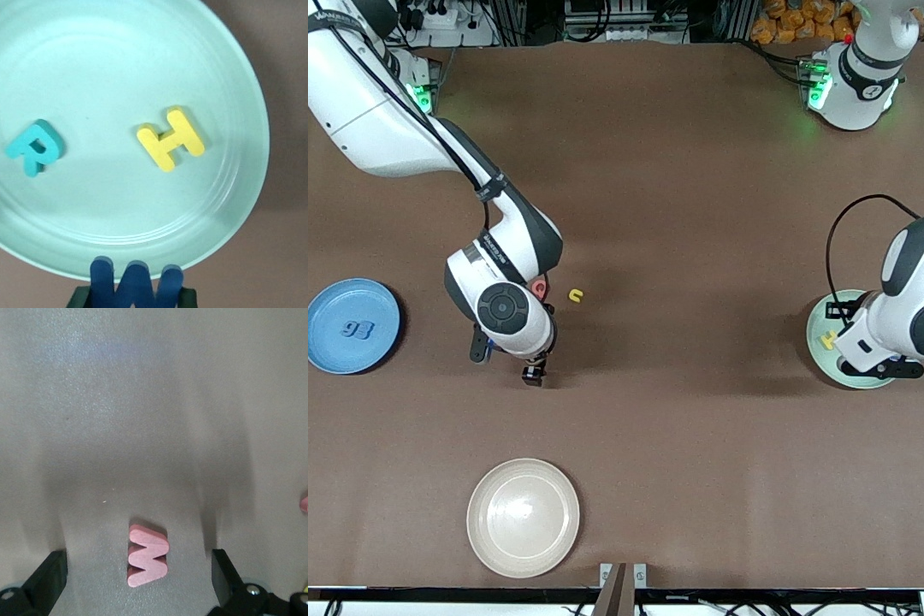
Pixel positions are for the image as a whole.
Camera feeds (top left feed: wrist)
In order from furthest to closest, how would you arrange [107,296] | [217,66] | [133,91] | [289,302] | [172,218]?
[289,302] → [172,218] → [133,91] → [217,66] → [107,296]

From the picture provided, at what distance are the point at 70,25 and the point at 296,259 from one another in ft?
0.701

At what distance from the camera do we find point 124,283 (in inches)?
5.91

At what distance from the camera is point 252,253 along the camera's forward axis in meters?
0.264

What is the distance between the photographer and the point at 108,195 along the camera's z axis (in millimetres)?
246

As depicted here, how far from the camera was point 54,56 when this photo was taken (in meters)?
0.207

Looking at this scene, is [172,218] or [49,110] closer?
[49,110]

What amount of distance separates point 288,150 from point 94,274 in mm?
138

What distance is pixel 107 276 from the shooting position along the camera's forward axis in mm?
150

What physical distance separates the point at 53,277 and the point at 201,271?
0.121 meters

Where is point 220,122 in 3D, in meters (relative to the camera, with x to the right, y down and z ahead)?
(0.037, -0.018, 0.210)

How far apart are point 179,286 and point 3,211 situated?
0.154 meters

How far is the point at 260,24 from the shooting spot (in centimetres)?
19.2

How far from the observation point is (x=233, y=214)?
0.220 metres

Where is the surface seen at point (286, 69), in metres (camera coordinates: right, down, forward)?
(0.071, -0.045, 0.201)

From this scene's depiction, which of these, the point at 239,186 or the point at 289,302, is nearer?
the point at 239,186

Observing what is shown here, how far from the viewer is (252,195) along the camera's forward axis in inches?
8.20
